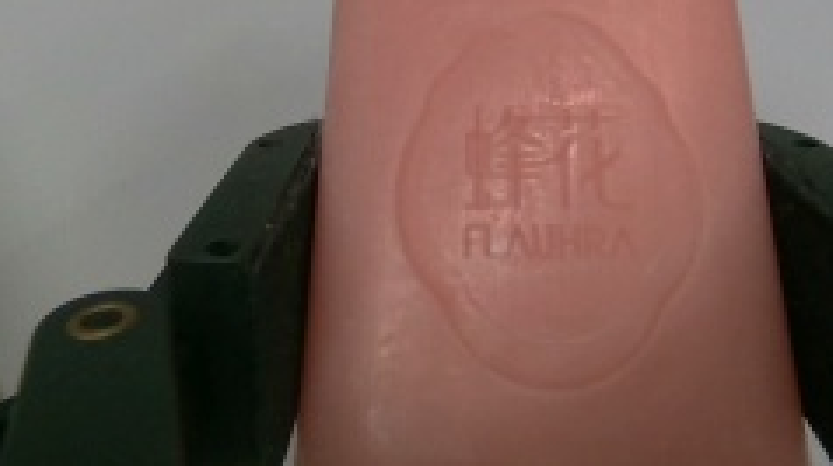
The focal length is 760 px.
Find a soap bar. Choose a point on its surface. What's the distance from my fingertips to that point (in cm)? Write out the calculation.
Where the fingertips would meet: pixel (513, 184), depth ≈ 11.4 cm
Soap bar: pixel (547, 408), depth ≈ 7.3 cm
Forward = object depth − fingertip depth = 7.3 − 11.4 = -4.1 cm
Right of the fingertips ≈ 0.0 cm
Down from the fingertips ≈ 1.9 cm
Straight-line distance = √(forward² + right² + down²) = √((-4.1)² + 0.0² + 1.9²) = 4.5 cm
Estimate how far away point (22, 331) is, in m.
0.146
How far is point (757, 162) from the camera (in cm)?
8.6
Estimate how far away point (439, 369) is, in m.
0.074
